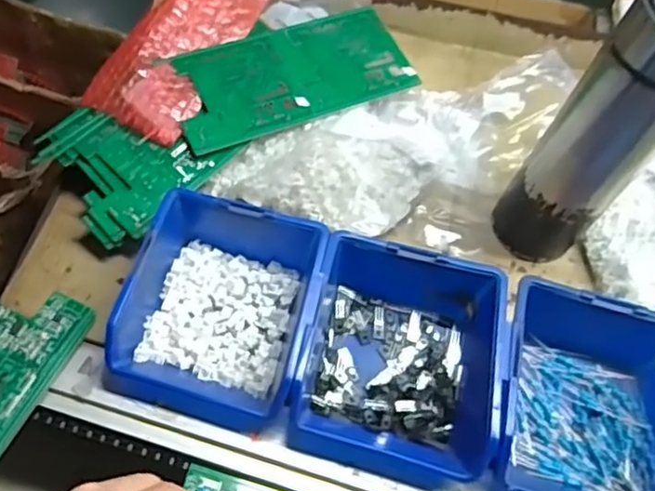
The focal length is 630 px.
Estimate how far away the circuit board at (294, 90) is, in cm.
54.8
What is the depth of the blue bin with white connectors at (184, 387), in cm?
42.8
